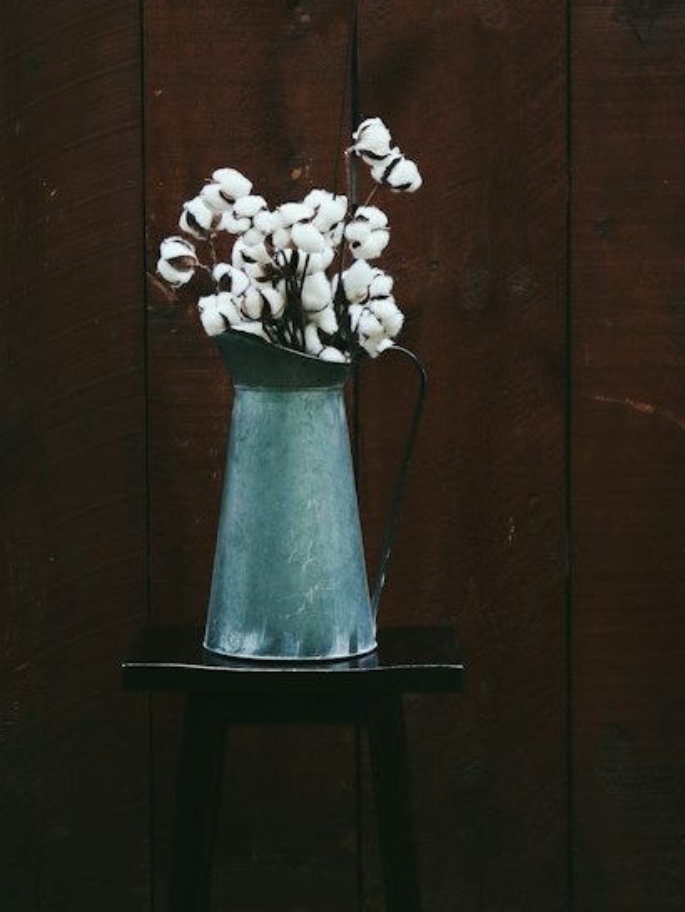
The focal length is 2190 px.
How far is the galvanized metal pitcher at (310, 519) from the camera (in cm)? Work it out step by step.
Edge pixels: (320, 357), (306, 667)
Physical size ≈ 28.9 cm
Apparent size = sqrt((320 - 306)^2 + (667 - 357)^2) = 310 px
Distance = focal length * physical size / apparent size = 2190 * 28.9 / 310 = 204.2 cm
